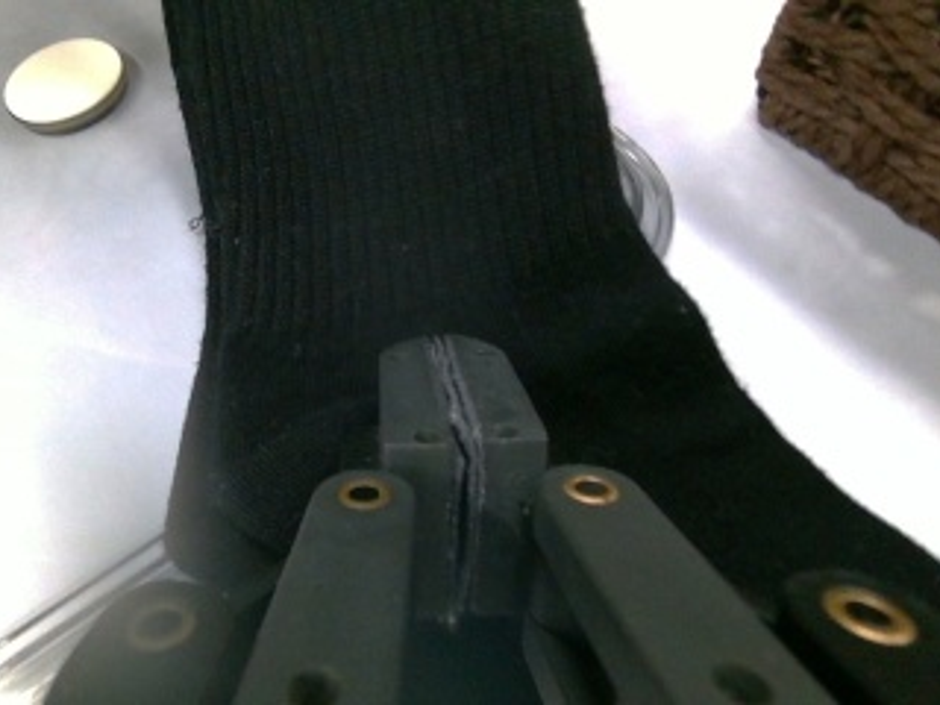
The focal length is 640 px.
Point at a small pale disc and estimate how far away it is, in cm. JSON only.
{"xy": [69, 80], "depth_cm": 18.4}
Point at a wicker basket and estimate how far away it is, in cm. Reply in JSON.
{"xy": [882, 71], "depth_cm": 12.4}
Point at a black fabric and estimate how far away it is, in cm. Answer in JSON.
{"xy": [418, 212], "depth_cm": 10.2}
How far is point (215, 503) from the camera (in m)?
0.09
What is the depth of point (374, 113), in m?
0.10
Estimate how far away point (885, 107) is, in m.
0.13
